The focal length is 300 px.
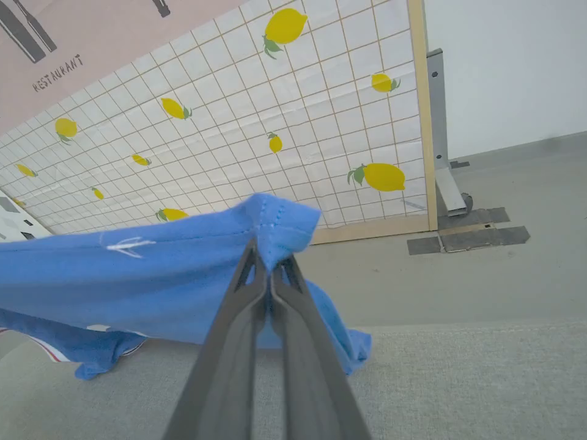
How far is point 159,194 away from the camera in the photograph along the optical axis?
827 millimetres

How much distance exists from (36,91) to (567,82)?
3.902 feet

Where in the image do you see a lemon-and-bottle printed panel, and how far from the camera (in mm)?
(295, 122), 625 mm

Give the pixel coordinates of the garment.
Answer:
(81, 275)

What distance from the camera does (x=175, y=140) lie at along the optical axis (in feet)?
2.252

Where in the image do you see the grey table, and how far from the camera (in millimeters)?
(477, 379), 257 millimeters

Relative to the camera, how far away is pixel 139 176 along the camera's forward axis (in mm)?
785

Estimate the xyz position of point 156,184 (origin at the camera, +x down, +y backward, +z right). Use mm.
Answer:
(-98, -800, -379)

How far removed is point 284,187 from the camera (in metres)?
0.755

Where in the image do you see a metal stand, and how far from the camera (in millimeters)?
(444, 153), 792 millimeters

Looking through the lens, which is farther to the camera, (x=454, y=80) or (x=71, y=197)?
(x=71, y=197)

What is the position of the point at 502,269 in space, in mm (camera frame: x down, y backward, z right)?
(103, -676, 437)

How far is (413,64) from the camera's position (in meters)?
0.526

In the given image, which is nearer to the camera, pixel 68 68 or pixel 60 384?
pixel 60 384

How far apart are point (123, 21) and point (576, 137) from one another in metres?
1.033

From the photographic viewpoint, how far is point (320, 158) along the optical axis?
2.233 feet

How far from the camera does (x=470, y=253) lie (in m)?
0.730

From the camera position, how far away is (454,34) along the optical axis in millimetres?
641

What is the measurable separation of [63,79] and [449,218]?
38.12 inches

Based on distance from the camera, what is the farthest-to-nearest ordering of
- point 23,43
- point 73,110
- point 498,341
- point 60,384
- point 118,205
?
point 118,205, point 73,110, point 23,43, point 60,384, point 498,341

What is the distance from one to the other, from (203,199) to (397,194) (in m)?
0.500
